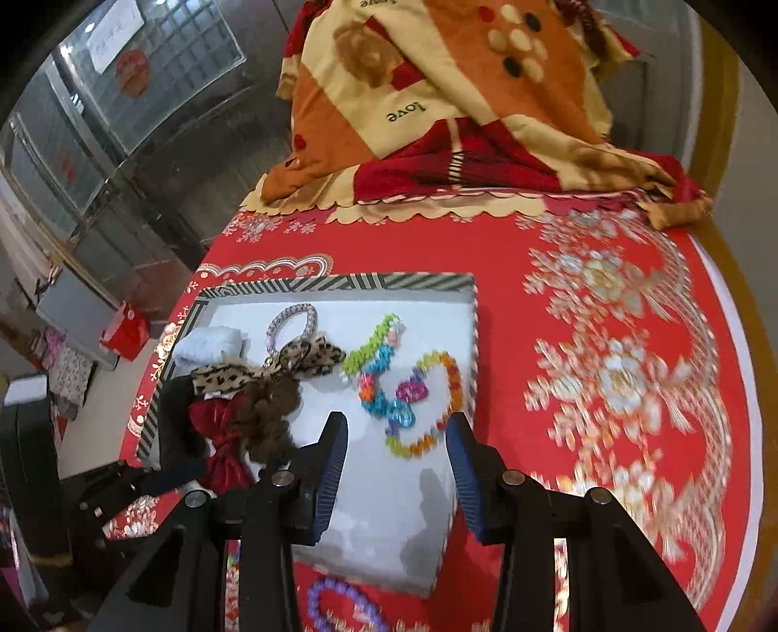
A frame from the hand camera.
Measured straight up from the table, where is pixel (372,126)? 7.5 cm.
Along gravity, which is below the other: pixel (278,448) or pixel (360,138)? Pixel (278,448).
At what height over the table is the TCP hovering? 9.0 cm.
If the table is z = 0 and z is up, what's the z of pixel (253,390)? 2.8 cm.
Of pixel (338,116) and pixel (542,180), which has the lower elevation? Pixel (542,180).
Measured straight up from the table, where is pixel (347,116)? 9.8 cm.
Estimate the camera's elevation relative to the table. 21.7 cm.
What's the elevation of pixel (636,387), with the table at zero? 0.0 cm.
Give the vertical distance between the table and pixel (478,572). 0.0 cm.
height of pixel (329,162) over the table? 4.4 cm.
